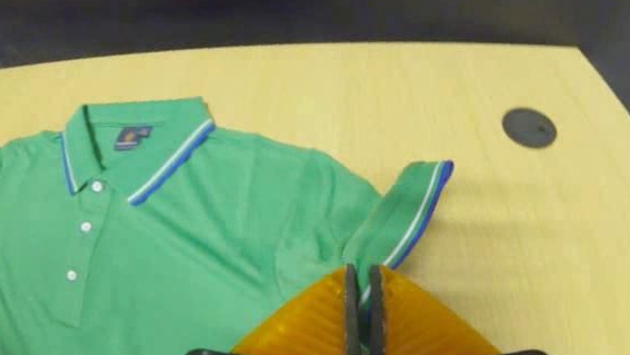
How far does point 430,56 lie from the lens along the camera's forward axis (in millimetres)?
359

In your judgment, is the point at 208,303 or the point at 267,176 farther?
the point at 267,176

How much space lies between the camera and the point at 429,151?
276 millimetres

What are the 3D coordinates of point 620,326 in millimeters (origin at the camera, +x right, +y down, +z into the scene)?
(195, 133, 155)

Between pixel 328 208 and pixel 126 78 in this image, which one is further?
pixel 126 78

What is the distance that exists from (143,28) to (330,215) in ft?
1.24

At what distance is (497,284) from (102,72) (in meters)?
0.49

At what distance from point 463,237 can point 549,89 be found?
22.7 centimetres

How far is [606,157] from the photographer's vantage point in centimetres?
24.6

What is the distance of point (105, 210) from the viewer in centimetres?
24.9

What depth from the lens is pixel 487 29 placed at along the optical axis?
34.9cm

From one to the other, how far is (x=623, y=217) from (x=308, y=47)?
382 mm

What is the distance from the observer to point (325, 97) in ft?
1.08

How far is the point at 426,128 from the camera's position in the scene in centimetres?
29.2

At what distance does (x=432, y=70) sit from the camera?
13.49 inches

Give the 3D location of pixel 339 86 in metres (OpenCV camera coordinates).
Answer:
(0.023, -0.100, 0.338)

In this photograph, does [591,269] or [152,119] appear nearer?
[591,269]

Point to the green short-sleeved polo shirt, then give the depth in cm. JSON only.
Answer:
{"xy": [145, 238], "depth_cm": 23.5}
